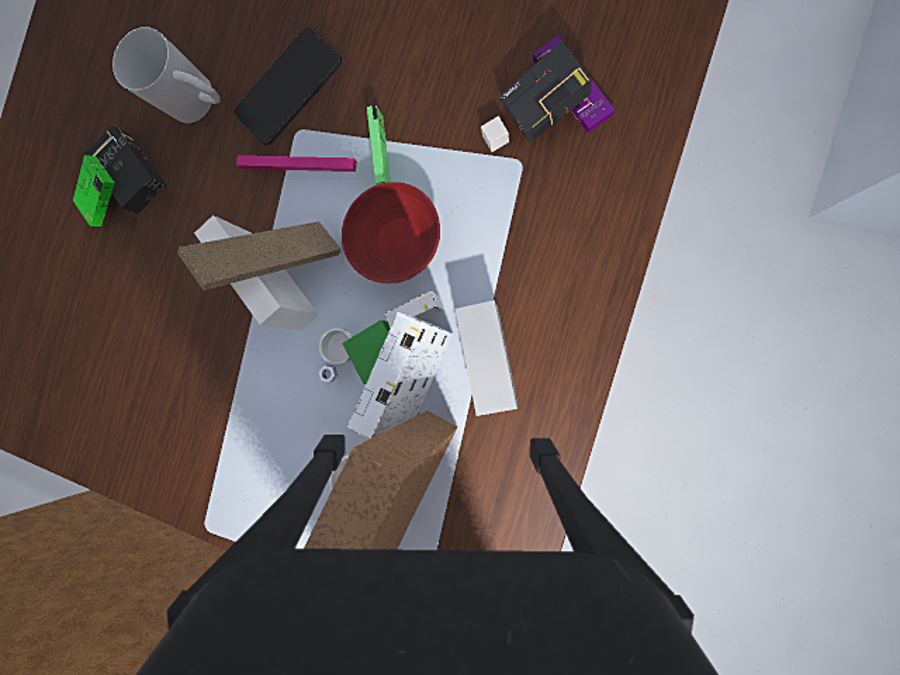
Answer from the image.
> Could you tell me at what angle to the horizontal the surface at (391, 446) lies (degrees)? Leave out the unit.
90
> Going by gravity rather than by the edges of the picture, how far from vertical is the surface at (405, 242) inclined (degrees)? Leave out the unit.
90
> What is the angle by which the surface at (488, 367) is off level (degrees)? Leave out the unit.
0
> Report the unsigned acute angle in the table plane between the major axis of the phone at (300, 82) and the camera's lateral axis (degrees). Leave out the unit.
45
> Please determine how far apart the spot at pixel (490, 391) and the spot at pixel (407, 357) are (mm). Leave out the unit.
122
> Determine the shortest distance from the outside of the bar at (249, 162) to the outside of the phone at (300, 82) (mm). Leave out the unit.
19
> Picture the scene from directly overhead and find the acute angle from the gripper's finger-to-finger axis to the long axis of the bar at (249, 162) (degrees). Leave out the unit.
5
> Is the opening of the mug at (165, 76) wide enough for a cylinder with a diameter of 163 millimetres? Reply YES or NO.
NO
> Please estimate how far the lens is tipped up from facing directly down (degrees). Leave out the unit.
11
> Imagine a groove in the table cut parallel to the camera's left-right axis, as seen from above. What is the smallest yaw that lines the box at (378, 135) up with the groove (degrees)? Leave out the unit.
83
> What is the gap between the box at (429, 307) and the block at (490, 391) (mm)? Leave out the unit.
22
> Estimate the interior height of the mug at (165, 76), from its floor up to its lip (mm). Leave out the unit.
77
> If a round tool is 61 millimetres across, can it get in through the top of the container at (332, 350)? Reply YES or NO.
NO
